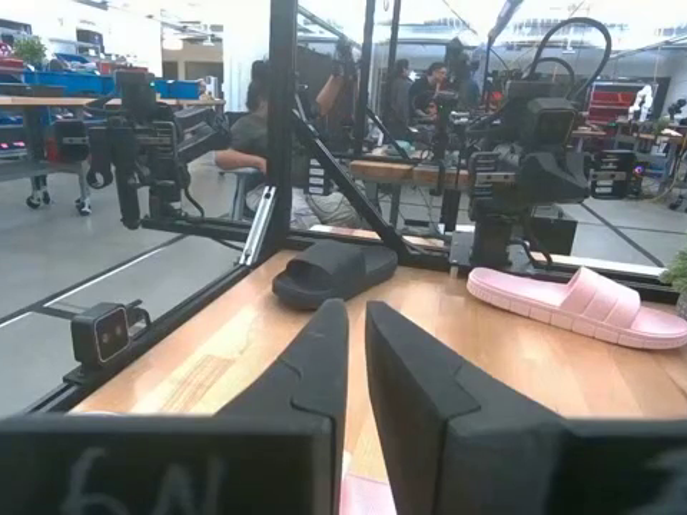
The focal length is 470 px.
> How far back from the lens is the spot at <669, 308>? (in inches) Use a full sentence.
The range from the camera to the spot at <669, 308> is 26.9 in.
> What is the distance between the camera and the spot at <10, 166>? (in inches) Use a full sentence.
Looking through the camera, the spot at <10, 166> is about 138.1 in away.
> Which would the camera see as farther away: the spot at <670, 355> or the spot at <398, 464>? Use a full sentence.
Measured from the camera, the farther of the spot at <670, 355> and the spot at <398, 464> is the spot at <670, 355>.
> Could you check if the spot at <172, 25> is closer to the camera than 400 in?
yes
> Give the depth of the spot at <594, 401> relative to the camera. (in inches) Use a full sentence.
The spot at <594, 401> is at a depth of 17.7 in.
> How far are the spot at <398, 464> and the spot at <594, 401> from each other? (in inches) Use a full sentence.
The Euclidean distance from the spot at <398, 464> to the spot at <594, 401> measures 17.4 in.
